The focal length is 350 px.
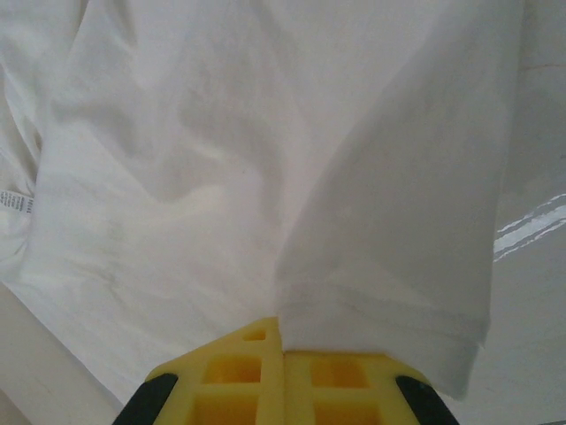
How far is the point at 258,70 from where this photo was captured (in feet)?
0.523

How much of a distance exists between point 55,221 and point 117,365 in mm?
162

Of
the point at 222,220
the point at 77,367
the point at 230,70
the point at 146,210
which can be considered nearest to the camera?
the point at 230,70

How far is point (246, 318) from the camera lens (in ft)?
0.766

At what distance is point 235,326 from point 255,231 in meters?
0.082

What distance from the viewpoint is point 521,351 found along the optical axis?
157mm

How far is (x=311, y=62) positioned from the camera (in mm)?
148

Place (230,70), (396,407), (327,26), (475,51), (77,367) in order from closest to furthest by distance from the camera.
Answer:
(396,407), (475,51), (327,26), (230,70), (77,367)

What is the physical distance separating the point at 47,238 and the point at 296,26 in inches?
11.83

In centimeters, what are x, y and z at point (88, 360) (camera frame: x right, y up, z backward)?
(-21.6, -16.6, -38.6)

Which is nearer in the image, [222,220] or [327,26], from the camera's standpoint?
[327,26]

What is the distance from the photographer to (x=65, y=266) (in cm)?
32.3

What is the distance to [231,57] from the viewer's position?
0.163 metres

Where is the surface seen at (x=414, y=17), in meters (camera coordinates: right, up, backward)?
(0.048, 0.071, -0.125)

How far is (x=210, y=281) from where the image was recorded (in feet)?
0.769

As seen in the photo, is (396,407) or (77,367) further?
(77,367)

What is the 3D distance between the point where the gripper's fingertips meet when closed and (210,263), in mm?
142

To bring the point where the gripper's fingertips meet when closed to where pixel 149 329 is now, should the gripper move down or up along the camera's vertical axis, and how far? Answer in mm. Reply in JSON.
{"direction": "down", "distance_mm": 67}

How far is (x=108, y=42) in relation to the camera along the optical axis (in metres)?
0.195

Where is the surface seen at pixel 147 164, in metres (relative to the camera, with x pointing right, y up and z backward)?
(-0.084, 0.030, -0.218)

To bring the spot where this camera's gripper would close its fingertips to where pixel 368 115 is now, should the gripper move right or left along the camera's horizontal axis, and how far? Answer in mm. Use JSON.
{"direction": "right", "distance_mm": 35}

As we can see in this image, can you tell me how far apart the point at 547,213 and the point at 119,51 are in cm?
22.1

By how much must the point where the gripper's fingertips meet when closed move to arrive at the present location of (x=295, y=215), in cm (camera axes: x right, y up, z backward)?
(0.6, 3.2, -8.7)

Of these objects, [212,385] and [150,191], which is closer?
[212,385]

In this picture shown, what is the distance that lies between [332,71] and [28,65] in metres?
0.217

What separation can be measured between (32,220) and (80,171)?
11.1 cm

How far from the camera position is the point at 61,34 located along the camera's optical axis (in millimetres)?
209
